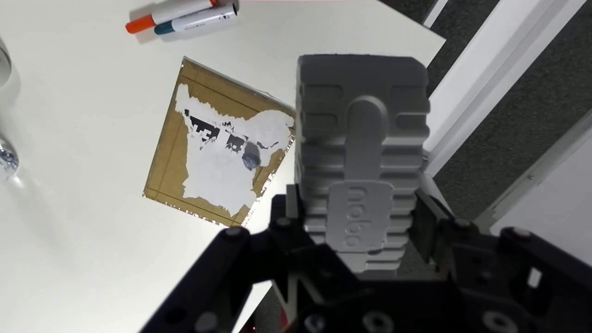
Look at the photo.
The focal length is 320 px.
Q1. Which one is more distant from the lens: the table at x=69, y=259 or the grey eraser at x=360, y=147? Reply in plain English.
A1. It's the table.

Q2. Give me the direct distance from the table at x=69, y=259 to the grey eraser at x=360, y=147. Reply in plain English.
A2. About 83.7 cm, straight-line.

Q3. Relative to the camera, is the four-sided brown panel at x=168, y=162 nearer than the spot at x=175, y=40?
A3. No.

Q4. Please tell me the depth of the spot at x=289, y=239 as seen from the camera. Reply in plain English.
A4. Somewhere near 11.6 cm.

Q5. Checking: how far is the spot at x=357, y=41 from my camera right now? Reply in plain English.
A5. Around 45.6 cm.

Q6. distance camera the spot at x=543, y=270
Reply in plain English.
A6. Maybe 10.5 cm.

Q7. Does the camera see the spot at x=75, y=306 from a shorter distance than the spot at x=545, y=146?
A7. Yes.

